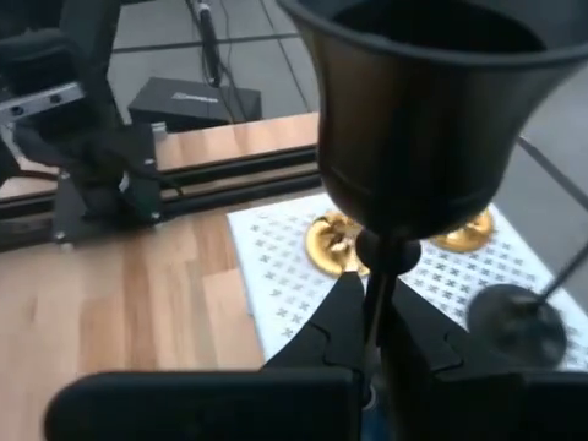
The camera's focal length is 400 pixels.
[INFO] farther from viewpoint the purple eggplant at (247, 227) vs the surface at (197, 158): not found
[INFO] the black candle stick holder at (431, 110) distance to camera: 2.0 in
